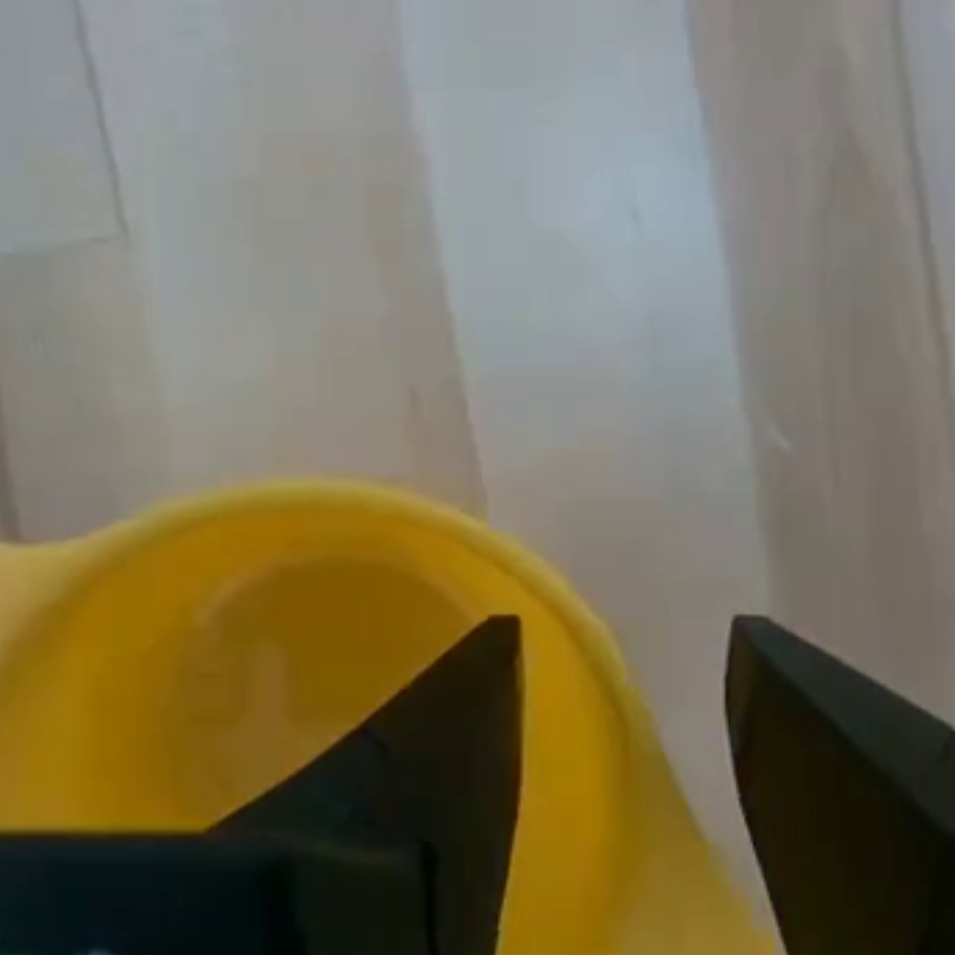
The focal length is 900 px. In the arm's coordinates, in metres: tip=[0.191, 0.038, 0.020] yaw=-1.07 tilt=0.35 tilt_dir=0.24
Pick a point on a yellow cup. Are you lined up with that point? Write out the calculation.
Yellow cup: at (269, 690)
Spot straight below the gripper: (596, 623)
Offset right in the image ≈ -0.048 m
Offset up in the image ≈ -0.007 m
Image right, in the arm's axes = (cos(yaw), sin(yaw)) = (cos(-1.07), sin(-1.07)) = (0.480, -0.877)
Image up, in the arm's axes = (-sin(yaw), cos(yaw)) = (0.877, 0.480)
Move = offset right · image right + offset up · image up = -0.048 · (0.480, -0.877) + (-0.007) · (0.877, 0.480) = (-0.029, 0.039) m
New position = tip + move = (0.191, 0.038) + (-0.029, 0.039) = (0.162, 0.077) m
Length of the move = √((-0.029)² + 0.039²) = 0.049 m
Lined up (within 0.02 m)? 0.049 ≥ 0.02, so no
